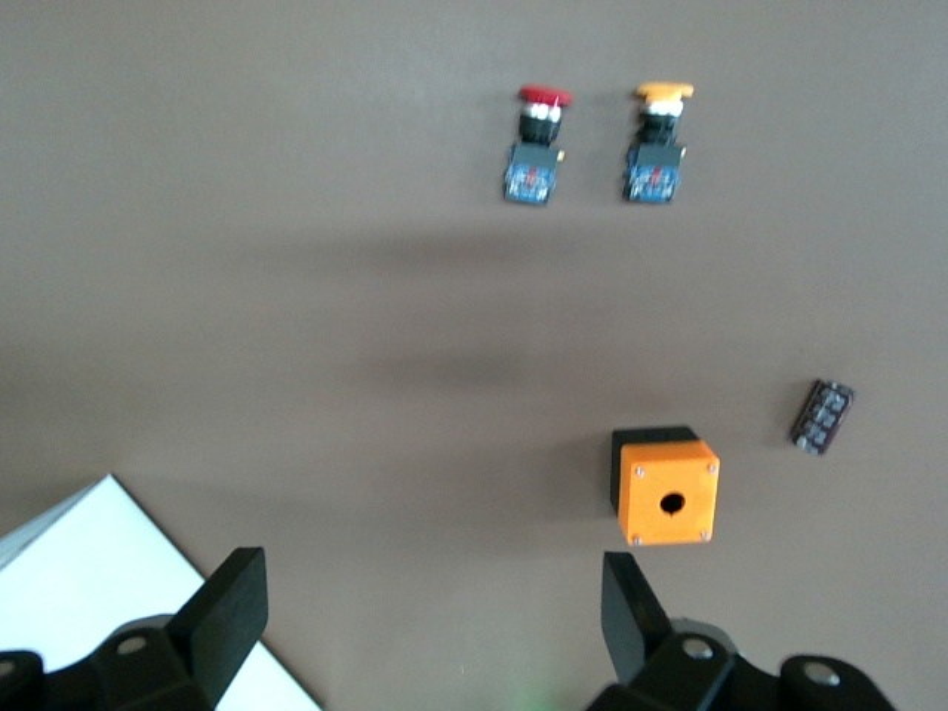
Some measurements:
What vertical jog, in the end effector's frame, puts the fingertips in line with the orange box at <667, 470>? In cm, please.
down 6.6 cm

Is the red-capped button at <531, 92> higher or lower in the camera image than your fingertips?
higher

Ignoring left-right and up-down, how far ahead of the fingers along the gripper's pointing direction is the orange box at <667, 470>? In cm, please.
29.2 cm

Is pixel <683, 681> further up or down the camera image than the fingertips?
down

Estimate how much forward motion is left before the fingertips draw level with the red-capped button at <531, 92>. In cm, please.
26.0 cm

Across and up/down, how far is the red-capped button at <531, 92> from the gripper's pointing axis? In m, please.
right 0.050 m; up 0.216 m

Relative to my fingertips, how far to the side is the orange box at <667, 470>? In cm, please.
right 16.7 cm

